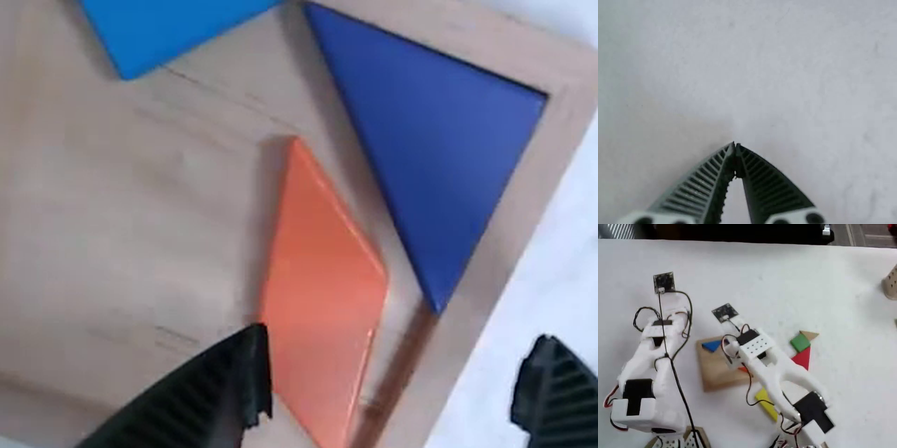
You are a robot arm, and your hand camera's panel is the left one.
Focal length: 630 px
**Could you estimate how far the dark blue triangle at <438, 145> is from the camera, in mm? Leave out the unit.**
118

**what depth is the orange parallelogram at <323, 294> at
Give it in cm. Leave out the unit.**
12.7

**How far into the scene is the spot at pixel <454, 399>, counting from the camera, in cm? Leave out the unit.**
14.0

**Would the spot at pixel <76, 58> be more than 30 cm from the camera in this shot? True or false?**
false

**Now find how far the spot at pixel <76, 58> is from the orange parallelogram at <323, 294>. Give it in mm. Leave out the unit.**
65

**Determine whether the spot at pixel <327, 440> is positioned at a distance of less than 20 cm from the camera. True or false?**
true

